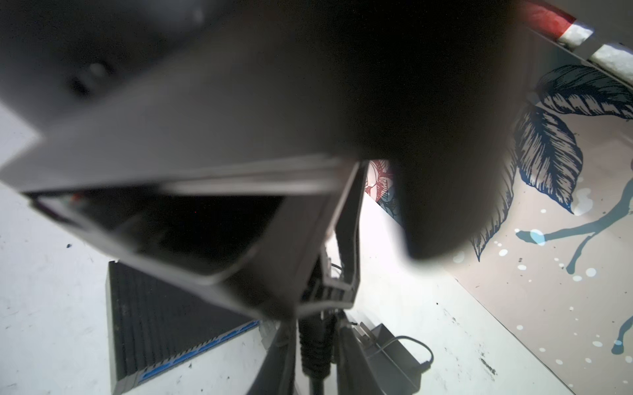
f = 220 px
between the point at <516, 183> and the point at <181, 308> which is further from camera Answer: point at <516, 183>
Does the point at <550, 281> lie beyond 200 millimeters of the camera? Answer: yep
Report the point-to-point distance between the point at <550, 281> and the point at <513, 335>. (in millimetres) Roughly is fine. Number only. Answer: 118
I want the depth gap: how far behind the point at <535, 26> is the point at <513, 335> (millimetres)? Roughly is fine. Number only. Answer: 155
What depth does the camera see the point at <519, 196> at (millimetres)? Roughly is fine. Number only. Answer: 417
